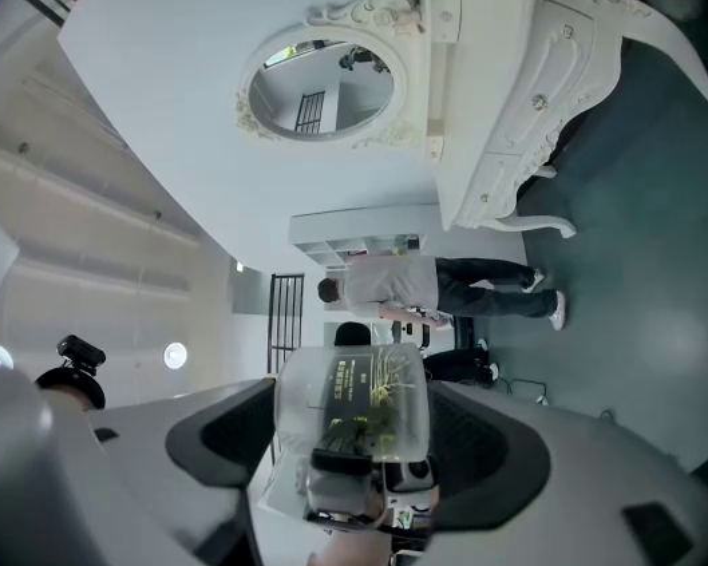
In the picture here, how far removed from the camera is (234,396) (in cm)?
7.4

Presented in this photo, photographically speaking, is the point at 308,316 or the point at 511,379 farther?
the point at 308,316

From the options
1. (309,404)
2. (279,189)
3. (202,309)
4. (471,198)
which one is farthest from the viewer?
(202,309)

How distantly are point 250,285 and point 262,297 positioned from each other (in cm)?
46.2

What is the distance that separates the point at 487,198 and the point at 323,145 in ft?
2.577

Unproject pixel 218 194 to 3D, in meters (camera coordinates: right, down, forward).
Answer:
(-1.064, -0.696, 1.328)

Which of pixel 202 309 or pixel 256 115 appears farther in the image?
pixel 202 309

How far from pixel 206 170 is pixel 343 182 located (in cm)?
92.5

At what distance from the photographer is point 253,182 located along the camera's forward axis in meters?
1.221

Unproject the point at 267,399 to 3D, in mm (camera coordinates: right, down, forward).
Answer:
(-44, 60, 90)

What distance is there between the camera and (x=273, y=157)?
99.2 cm

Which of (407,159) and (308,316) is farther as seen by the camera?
(308,316)

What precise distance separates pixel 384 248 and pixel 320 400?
190.8cm

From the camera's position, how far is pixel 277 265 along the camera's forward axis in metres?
3.546

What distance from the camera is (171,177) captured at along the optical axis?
1.026 meters

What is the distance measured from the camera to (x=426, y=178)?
1.198m

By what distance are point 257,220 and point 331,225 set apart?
0.760 m

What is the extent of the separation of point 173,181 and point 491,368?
125.26 inches

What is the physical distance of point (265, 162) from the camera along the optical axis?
1.032 meters

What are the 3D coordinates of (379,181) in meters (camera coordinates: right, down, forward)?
(0.173, -0.677, 1.254)

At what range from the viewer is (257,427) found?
3.17 inches

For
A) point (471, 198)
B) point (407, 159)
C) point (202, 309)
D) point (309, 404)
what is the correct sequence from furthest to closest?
point (202, 309), point (407, 159), point (471, 198), point (309, 404)

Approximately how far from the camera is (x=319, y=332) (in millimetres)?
3911
